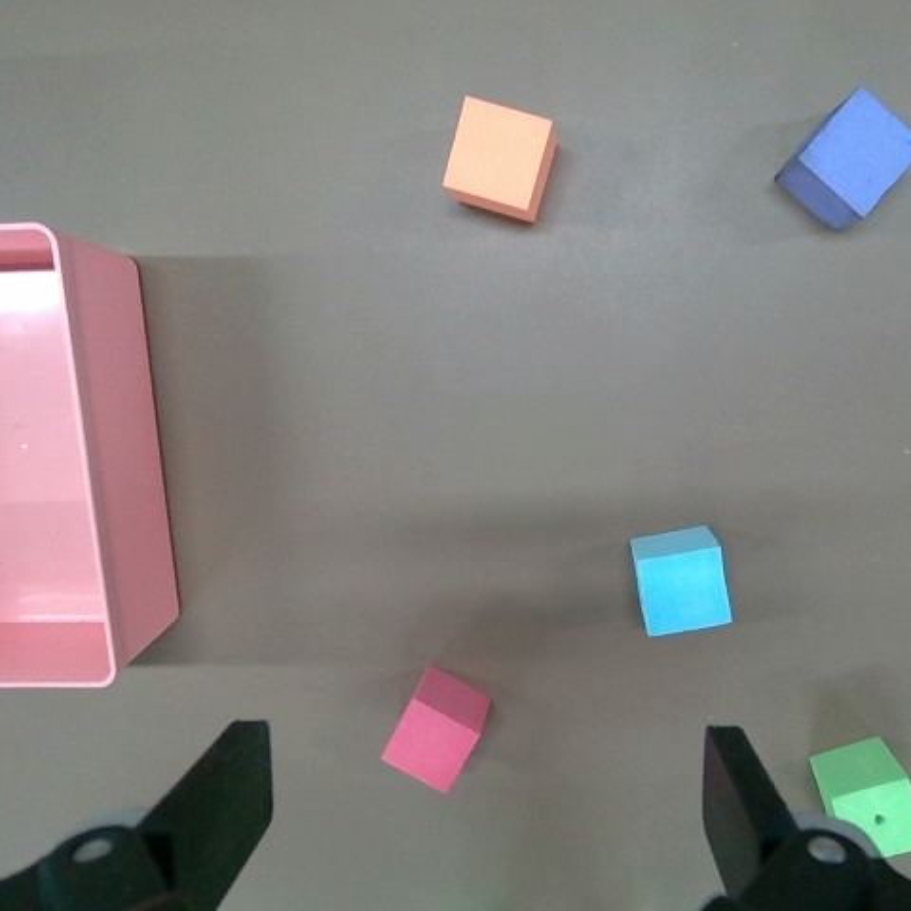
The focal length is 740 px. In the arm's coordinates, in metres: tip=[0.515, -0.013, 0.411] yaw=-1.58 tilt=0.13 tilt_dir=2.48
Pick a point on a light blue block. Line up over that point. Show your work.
Light blue block: at (680, 570)
Spot straight below the gripper: (567, 440)
Offset right in the picture: about 0.083 m
Offset up in the picture: about -0.084 m
Picture right, in the arm's axes = (cos(yaw), sin(yaw)) = (cos(-1.58), sin(-1.58)) = (-0.009, -1.000)
Picture up, in the arm's axes = (-sin(yaw), cos(yaw)) = (1.000, -0.009)
Move = offset right * picture right + offset up * picture up = 0.083 * (-0.009, -1.000) + (-0.084) * (1.000, -0.009) = (-0.085, -0.082) m
Goal = tip + move = (0.515, -0.013) + (-0.085, -0.082) = (0.430, -0.095) m
Distance to move = sqrt((-0.085)^2 + (-0.082)^2) = 0.118 m
Lined up to begin with (within 0.02 m)? 0.118 >= 0.02, so no
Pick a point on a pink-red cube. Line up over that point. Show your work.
Pink-red cube: at (437, 735)
Spot straight below the gripper: (567, 440)
Offset right in the picture: about -0.098 m
Offset up in the picture: about -0.217 m
Picture right, in the arm's axes = (cos(yaw), sin(yaw)) = (cos(-1.58), sin(-1.58)) = (-0.009, -1.000)
Picture up, in the arm's axes = (-sin(yaw), cos(yaw)) = (1.000, -0.009)
Move = offset right * picture right + offset up * picture up = -0.098 * (-0.009, -1.000) + (-0.217) * (1.000, -0.009) = (-0.216, 0.100) m
Goal = tip + move = (0.515, -0.013) + (-0.216, 0.100) = (0.299, 0.087) m
Distance to move = sqrt((-0.216)^2 + 0.100^2) = 0.238 m
Lined up to begin with (within 0.02 m)? 0.238 >= 0.02, so no
